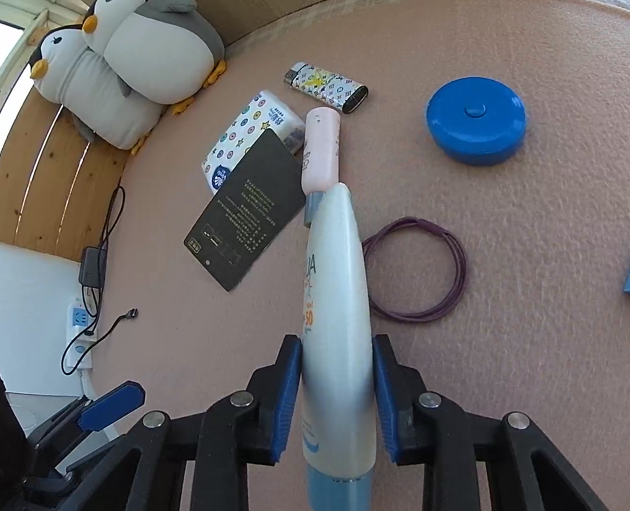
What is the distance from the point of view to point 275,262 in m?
0.174

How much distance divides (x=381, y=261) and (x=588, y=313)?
98 mm

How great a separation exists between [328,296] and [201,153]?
8.85 inches

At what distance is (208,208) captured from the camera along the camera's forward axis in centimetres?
18.4

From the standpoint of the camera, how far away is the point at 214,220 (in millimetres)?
185

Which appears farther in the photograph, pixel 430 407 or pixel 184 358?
pixel 184 358

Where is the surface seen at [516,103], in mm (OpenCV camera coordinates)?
(90, -71, 98)

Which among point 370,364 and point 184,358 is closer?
point 370,364

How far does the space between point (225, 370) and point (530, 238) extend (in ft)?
0.626

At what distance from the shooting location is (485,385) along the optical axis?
0.317 feet

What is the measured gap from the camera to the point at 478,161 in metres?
0.114

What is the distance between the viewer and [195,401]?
0.197m

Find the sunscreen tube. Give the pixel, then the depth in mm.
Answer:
(336, 318), 110 mm

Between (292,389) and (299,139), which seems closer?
(292,389)

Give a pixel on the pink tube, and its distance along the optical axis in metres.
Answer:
(320, 151), 0.150 metres

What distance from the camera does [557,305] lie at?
0.284 feet

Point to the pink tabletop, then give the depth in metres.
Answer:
(549, 223), 0.094 metres

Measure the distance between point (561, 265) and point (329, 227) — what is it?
0.328 feet

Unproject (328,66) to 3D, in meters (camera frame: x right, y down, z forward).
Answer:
(0.008, -0.144, 0.192)

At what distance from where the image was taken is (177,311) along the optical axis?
230 millimetres
